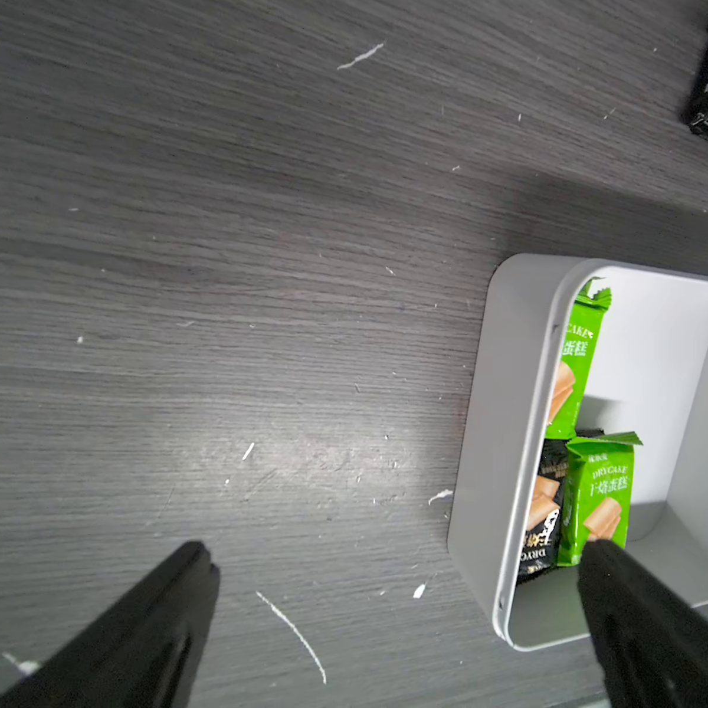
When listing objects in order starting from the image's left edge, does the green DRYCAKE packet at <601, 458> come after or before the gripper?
After
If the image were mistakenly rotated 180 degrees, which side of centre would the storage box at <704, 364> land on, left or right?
Left
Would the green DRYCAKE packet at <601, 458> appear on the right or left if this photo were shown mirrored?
Left
